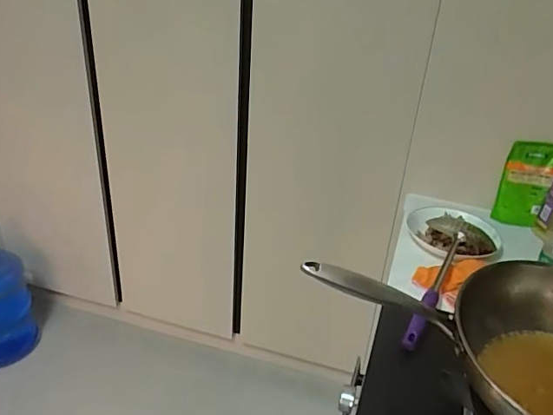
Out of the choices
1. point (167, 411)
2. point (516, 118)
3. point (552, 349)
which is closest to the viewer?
point (552, 349)

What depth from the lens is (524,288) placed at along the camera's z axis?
680 mm

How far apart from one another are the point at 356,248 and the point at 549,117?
1.662 ft

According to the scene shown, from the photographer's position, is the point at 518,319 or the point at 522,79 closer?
the point at 518,319

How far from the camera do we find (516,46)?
855 millimetres

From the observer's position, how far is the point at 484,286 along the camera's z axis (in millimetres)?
689

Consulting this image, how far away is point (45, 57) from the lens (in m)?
0.983

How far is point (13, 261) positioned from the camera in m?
1.658

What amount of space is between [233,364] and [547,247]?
3.476ft

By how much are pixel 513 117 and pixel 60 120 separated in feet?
3.250

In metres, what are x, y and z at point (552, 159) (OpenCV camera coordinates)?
(0.625, -0.109, 1.074)

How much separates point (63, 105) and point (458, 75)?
817 mm

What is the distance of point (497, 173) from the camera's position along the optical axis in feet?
3.790

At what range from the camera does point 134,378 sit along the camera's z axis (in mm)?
1614

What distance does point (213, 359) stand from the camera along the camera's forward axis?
1.633m

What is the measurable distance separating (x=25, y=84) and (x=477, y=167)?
3.422 ft

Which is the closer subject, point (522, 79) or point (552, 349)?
point (552, 349)

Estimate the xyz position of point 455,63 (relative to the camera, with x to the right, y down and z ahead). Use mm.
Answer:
(325, -261, 870)

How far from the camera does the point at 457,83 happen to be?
92.3 centimetres

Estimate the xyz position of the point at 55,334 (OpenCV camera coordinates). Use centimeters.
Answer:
(-84.6, 48.8, 191.3)

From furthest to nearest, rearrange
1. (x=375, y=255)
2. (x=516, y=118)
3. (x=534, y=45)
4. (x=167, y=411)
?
(x=167, y=411)
(x=375, y=255)
(x=516, y=118)
(x=534, y=45)

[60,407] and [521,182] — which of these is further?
[60,407]

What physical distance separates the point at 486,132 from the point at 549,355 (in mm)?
545
